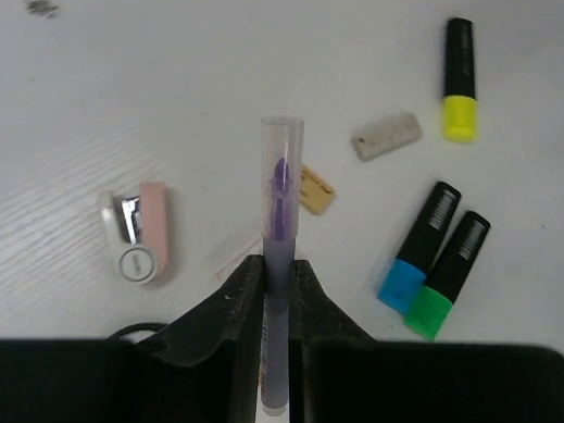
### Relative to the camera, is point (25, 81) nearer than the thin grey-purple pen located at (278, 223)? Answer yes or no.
no

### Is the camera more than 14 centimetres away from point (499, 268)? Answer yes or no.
yes

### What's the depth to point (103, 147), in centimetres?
29.6 centimetres

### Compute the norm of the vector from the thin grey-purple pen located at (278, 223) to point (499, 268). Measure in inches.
10.6 inches

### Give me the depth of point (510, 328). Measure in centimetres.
32.9 centimetres

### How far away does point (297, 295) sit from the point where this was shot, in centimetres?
10.6 centimetres

